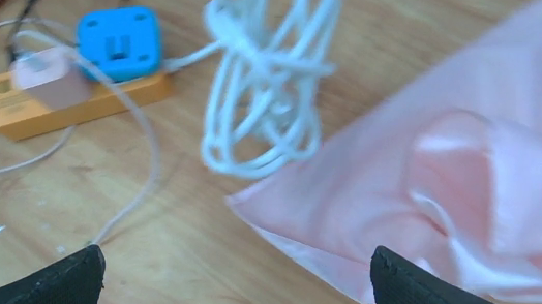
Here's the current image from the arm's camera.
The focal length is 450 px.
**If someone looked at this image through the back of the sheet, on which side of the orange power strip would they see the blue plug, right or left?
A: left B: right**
A

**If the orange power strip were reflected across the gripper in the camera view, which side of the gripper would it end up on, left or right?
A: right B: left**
A

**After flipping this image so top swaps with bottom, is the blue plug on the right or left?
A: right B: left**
B

